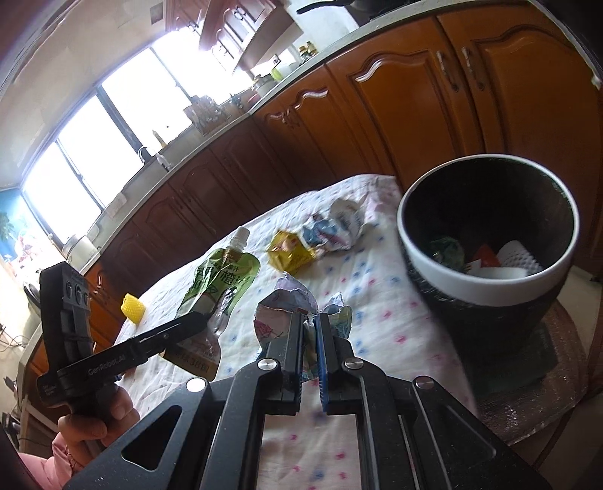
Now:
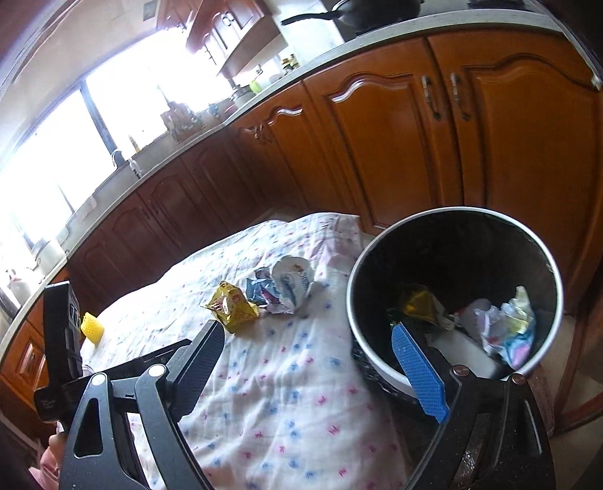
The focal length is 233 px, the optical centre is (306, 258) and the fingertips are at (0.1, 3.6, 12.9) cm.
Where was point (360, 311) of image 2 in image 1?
[412, 235]
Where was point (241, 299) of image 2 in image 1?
[298, 243]
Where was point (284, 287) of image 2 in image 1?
[341, 224]
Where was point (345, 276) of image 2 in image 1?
[391, 218]
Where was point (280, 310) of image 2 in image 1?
[337, 247]
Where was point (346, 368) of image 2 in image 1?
[405, 284]
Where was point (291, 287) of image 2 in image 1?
[347, 224]
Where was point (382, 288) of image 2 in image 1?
[425, 224]
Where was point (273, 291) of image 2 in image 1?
[330, 230]
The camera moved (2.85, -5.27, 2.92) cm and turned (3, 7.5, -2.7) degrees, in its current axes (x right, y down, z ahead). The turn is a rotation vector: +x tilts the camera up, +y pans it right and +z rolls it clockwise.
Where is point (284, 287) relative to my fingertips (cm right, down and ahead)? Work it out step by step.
In image 1: (341, 224)
Lens distortion: small
Without the rotation = (341, 224) rotated by (-3, -7.5, 2.7) degrees = (311, 238)
Disparity in y = 238 − 287 = -49 px
Pixels from centre = 238 − 258 = -20 px
Depth = (focal length × move down − pixels from centre × move ahead) ÷ disparity = (233 × (-5.27) − (-20) × 2.92) ÷ (-49) = (-1227.91 − (-58.4)) ÷ (-49) = -1169.51 ÷ (-49) = 23.9 cm
Right of the camera = (x − centre x) × depth ÷ focal length = (284 − 306) × 23.9 ÷ 233 = -2.3 cm
Down from the camera = (y − centre y) × depth ÷ focal length = (287 − 258) × 23.9 ÷ 233 = 3.0 cm
From the fingertips = (right, down, depth) − fingertips = (-2.3, 3.0, 23.9) − (0.1, 3.6, 12.9) = (-2.4, -0.6, 11.0) cm
Between the fingers? no
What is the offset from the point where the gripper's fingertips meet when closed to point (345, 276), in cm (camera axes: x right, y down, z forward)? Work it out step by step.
In image 1: (391, 218)
Lens distortion: too large to triangulate
Depth ≈ 26.9 cm
Right of the camera ≈ 4.6 cm
Down from the camera ≈ 2.2 cm
From the fingertips = (right, down, depth) − fingertips = (4.6, 2.2, 26.9) − (0.1, 3.6, 12.9) = (4.5, -1.4, 14.0) cm
Between the fingers? no
